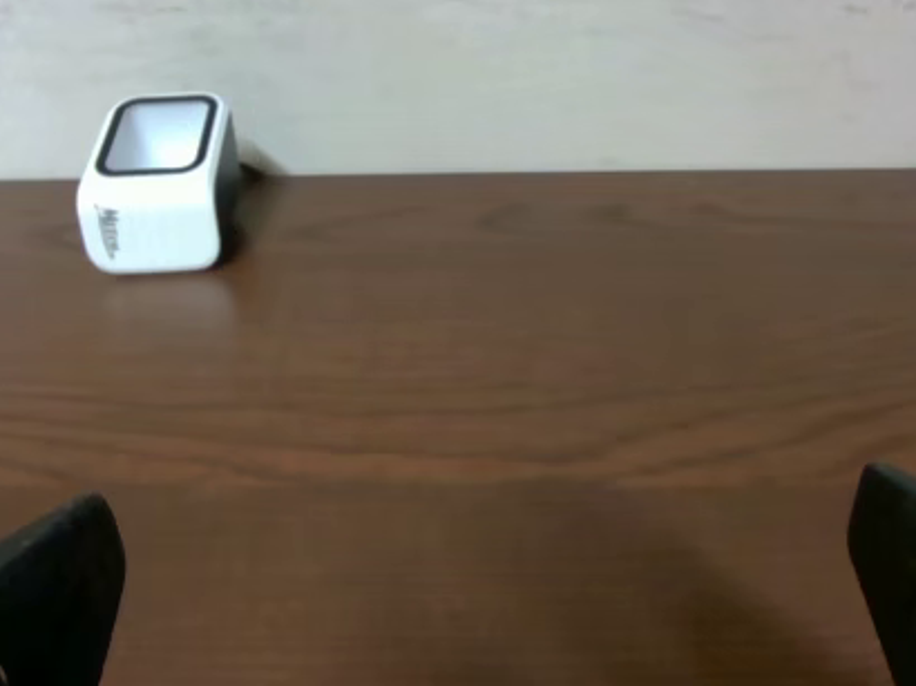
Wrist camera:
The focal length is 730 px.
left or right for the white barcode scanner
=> Going by the photo, left.
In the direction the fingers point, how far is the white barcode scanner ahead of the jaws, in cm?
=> Roughly 36.9 centimetres ahead of the tips.
